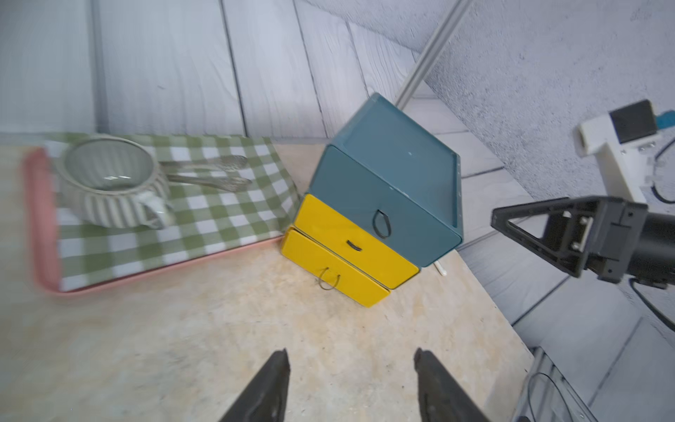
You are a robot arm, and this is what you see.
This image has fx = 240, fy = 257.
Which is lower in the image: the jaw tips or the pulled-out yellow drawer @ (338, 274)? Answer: the jaw tips
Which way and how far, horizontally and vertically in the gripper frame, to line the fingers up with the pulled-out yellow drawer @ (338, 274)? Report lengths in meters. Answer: left 0.010 m / down 0.160 m
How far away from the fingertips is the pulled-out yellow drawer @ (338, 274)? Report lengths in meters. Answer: ~0.295 m
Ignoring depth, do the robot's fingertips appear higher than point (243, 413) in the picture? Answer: yes
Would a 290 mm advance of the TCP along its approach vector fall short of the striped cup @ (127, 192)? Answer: no
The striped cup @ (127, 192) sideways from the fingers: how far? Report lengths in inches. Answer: left 9.8 in
